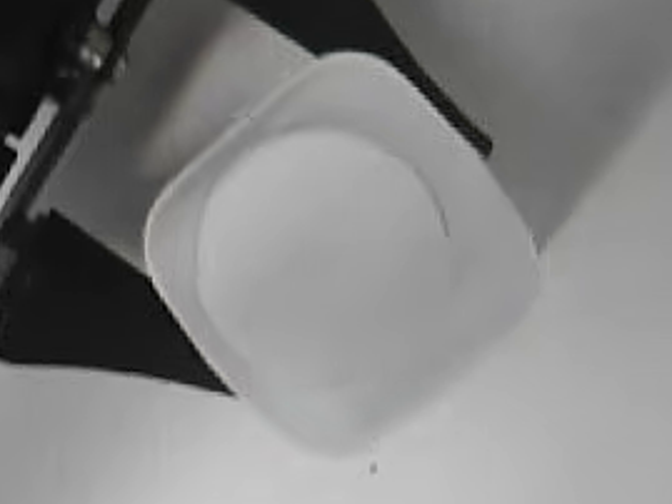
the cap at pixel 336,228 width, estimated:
5.5 cm.
